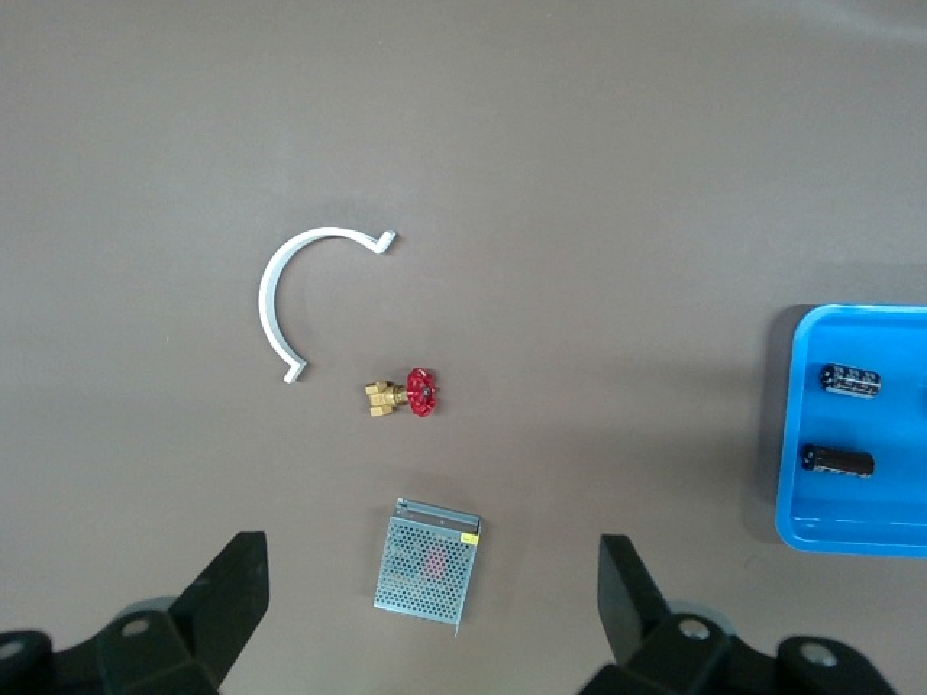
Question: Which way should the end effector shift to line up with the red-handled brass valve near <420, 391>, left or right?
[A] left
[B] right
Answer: A

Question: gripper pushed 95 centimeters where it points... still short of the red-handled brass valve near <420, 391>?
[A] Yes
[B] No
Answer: B

